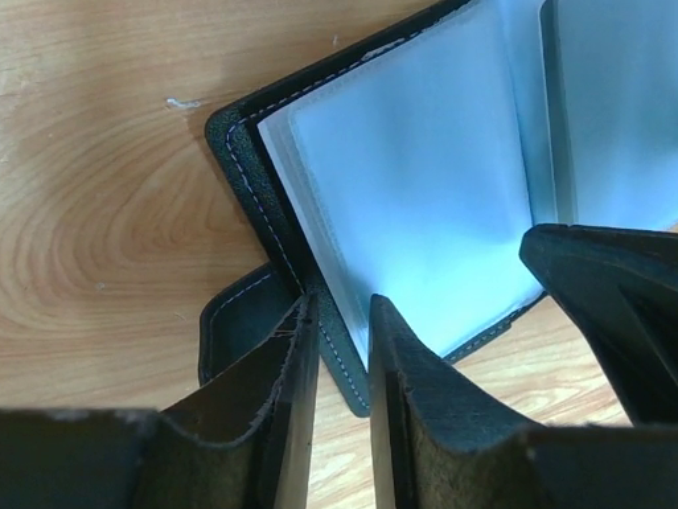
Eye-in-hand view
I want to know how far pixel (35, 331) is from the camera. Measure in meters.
0.130m

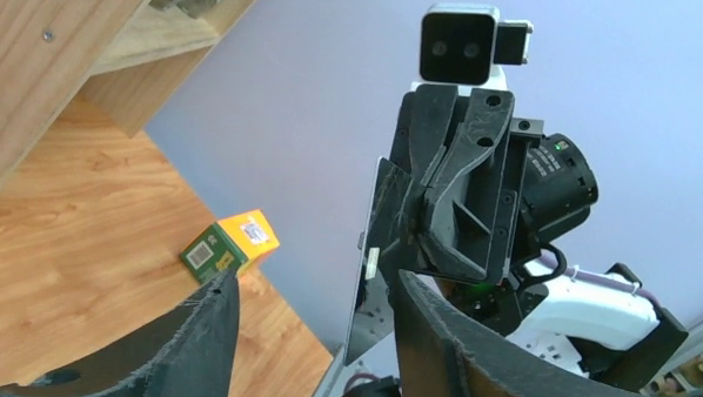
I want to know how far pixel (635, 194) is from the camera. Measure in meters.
0.746m

